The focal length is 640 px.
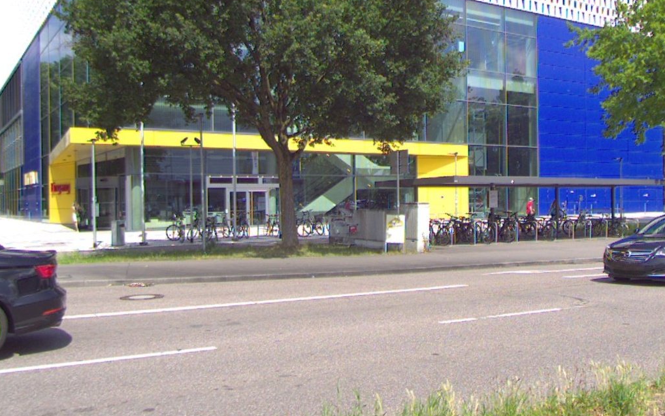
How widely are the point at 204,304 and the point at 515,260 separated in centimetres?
1110

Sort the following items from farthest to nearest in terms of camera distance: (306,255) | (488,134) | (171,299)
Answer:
(488,134), (306,255), (171,299)

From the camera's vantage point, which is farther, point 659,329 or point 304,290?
point 304,290

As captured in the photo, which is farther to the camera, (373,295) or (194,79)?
(194,79)

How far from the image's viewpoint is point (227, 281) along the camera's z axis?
12335 millimetres

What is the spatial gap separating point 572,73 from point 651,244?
141ft

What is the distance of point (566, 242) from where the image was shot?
78.8 ft

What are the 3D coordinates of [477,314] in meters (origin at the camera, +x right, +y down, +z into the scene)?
(1.80, 1.26, 8.03)

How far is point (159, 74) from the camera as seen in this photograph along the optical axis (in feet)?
53.2

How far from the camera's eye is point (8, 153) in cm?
7128

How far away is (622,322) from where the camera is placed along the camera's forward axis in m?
7.37

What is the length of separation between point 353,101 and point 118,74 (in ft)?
20.6

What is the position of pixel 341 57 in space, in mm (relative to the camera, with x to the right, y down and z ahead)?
(240, -3931, 17469)

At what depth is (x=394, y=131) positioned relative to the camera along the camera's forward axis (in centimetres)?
2294

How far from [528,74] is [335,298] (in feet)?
145

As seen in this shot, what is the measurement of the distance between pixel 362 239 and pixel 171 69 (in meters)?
10.5

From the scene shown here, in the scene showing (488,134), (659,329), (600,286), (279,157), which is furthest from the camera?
(488,134)

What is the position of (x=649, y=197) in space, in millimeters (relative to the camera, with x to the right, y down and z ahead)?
(28510, -954, 58194)

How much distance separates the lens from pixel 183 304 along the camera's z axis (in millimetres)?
9298

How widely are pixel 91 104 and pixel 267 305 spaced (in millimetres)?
9302

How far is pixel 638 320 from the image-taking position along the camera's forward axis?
297 inches

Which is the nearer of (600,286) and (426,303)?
(426,303)

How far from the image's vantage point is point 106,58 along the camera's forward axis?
56.2 ft
